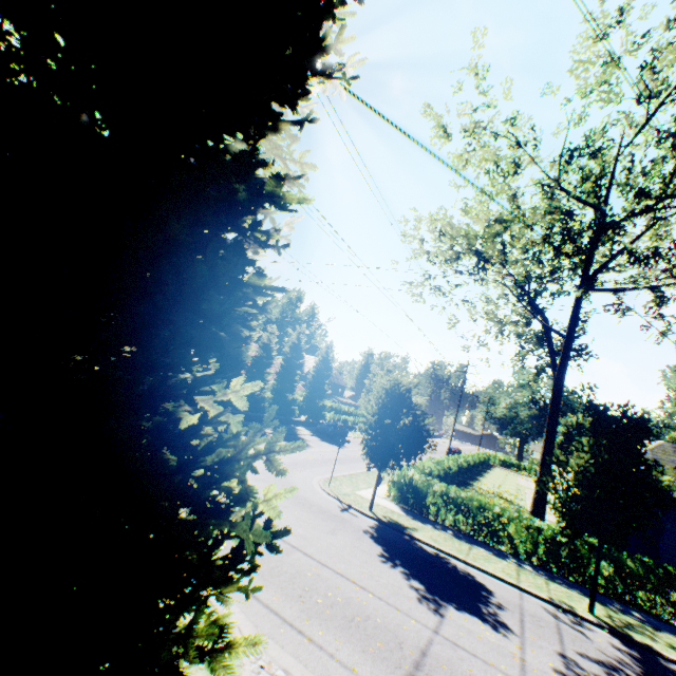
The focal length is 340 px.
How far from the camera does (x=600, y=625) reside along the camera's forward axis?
10375 mm

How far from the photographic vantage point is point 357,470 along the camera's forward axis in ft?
76.1

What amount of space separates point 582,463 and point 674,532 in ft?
47.7

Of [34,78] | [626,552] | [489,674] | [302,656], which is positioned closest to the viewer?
[34,78]

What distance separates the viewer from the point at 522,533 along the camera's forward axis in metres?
15.1

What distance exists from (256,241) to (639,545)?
27.5m

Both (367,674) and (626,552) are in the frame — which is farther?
(626,552)

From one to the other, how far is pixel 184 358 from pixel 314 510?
39.2ft

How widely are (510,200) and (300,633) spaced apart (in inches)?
771

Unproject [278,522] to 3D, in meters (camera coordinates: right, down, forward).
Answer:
(-1.98, 6.13, 11.23)

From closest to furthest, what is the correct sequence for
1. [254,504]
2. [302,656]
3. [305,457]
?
[254,504]
[302,656]
[305,457]

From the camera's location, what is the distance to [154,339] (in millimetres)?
3377

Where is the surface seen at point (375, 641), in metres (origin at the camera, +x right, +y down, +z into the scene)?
(0.76, 6.19, 6.89)

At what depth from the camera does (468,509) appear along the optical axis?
1569 cm

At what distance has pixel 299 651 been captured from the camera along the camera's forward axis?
609 centimetres

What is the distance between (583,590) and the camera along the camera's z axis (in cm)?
1271

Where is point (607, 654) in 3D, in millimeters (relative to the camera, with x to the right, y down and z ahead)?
(7173, 8409, 8984)

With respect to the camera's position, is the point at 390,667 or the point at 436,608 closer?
the point at 390,667

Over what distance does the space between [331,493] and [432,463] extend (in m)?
10.3

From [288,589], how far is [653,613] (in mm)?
14541

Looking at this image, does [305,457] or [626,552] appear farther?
[305,457]

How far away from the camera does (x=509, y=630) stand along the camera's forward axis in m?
8.76

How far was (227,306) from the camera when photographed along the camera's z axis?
9.48 ft
